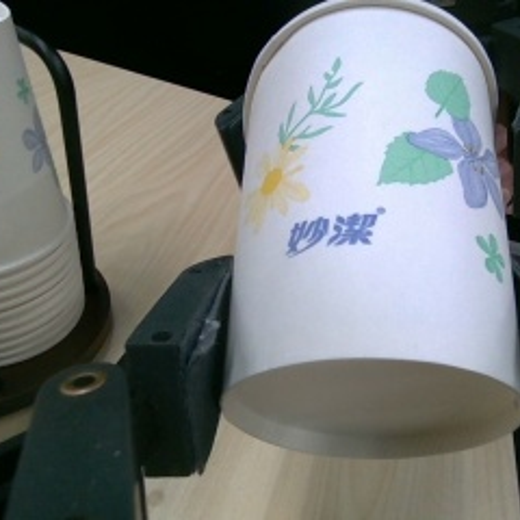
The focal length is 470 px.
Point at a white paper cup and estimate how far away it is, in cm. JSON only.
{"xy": [375, 352], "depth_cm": 5.9}
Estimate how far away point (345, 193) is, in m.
0.071
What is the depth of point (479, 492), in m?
0.212
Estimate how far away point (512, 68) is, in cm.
14.8
